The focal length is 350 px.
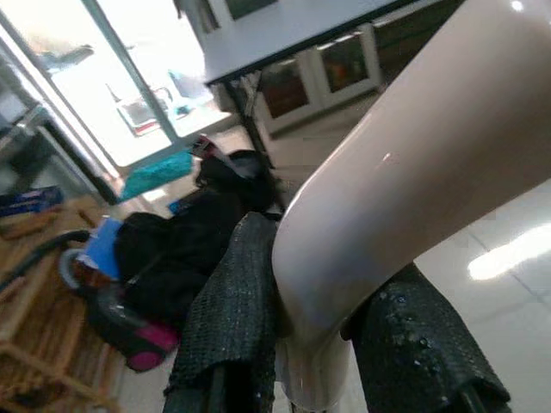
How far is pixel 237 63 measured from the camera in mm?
933

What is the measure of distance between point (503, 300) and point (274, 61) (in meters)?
0.862

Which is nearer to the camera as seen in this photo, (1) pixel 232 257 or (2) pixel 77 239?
(1) pixel 232 257

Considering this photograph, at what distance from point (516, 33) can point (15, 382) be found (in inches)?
50.73

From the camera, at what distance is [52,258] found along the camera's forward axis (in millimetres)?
1030

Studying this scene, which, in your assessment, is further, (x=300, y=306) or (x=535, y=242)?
(x=535, y=242)

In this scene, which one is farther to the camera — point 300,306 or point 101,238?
point 101,238

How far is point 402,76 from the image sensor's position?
6.3cm

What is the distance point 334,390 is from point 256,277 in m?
0.058

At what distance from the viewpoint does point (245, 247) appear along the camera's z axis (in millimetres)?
70

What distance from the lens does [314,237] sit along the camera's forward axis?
0.062 metres

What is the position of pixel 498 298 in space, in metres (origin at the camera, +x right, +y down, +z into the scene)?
(0.590, 0.255, 0.929)

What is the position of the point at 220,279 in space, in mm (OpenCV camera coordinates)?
(-10, 14, 62)

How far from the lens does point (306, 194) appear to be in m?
0.066

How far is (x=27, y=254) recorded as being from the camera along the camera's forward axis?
983 millimetres

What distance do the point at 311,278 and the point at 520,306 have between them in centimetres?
107.0

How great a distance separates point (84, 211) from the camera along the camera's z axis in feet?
4.140
